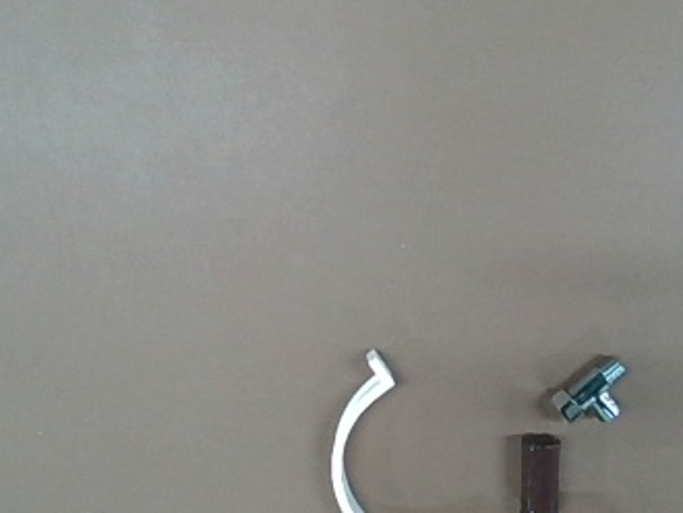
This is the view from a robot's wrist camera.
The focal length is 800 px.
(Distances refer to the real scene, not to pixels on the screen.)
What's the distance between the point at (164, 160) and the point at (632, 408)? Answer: approximately 15.9 in
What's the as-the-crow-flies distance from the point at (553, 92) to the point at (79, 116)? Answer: approximately 13.8 in
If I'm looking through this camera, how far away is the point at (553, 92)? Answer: approximately 23.0 in
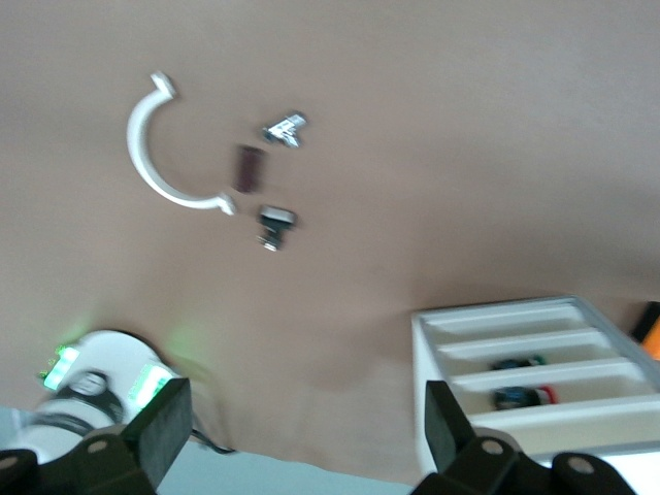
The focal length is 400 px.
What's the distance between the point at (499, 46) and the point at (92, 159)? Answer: approximately 22.4 in
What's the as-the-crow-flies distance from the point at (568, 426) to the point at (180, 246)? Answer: approximately 23.4 in
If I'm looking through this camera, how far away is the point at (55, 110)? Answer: approximately 20.8 in
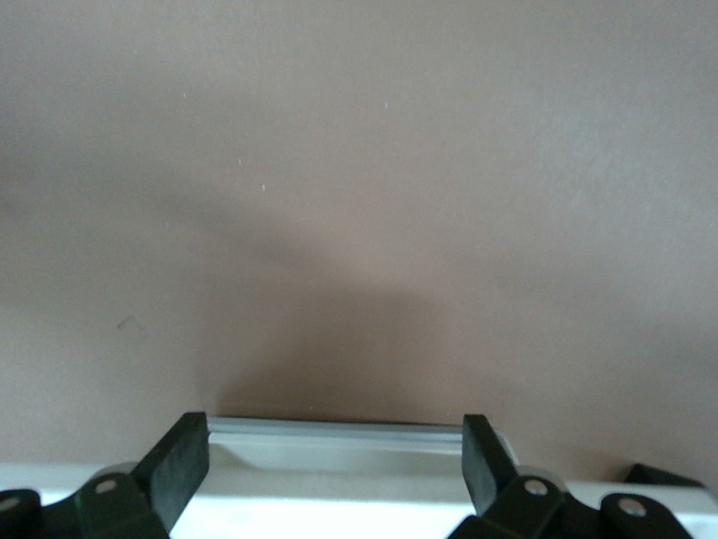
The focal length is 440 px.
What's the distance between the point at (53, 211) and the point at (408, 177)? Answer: approximately 11.1 in
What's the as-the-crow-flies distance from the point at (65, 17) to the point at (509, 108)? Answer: approximately 12.4 in
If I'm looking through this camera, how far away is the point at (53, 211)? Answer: approximately 13.5 in
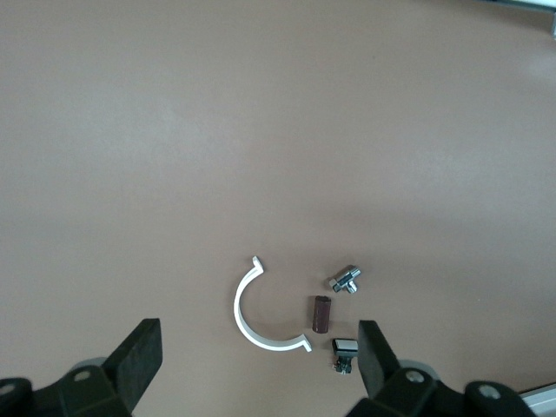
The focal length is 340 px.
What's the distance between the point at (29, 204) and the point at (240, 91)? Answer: approximately 16.2 in
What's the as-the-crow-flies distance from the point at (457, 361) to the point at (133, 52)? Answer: approximately 32.1 in
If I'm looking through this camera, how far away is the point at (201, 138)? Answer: approximately 22.6 in
